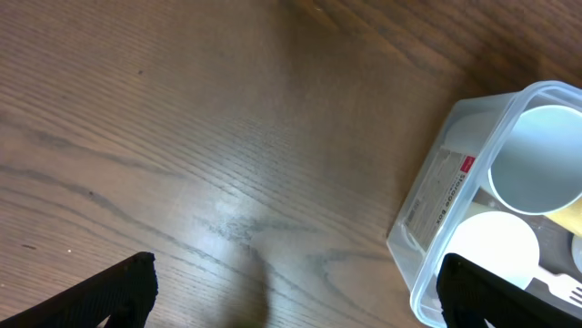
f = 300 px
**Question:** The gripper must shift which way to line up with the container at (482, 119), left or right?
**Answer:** Confirmed: right.

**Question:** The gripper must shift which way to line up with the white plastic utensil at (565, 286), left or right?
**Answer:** Confirmed: right.

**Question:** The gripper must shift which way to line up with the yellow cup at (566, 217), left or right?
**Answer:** Confirmed: right.

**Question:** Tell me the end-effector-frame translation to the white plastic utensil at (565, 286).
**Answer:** It's 28.9 cm right, 18.0 cm down and 15.2 cm forward in the gripper's frame.

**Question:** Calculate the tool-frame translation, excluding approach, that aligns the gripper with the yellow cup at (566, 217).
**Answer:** The sideways and vertical offset from the gripper's axis to the yellow cup at (566, 217) is 20.9 cm right and 6.2 cm down.

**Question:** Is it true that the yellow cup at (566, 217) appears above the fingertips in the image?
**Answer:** Yes.

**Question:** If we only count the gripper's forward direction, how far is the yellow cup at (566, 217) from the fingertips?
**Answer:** 11.2 cm in the pointing direction.

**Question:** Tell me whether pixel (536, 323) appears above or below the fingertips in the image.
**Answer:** In the image, pixel (536, 323) is below the fingertips.

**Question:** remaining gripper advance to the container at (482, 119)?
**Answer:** The container at (482, 119) is 14.1 cm ahead.

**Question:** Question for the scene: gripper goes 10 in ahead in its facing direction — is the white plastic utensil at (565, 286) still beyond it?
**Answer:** no

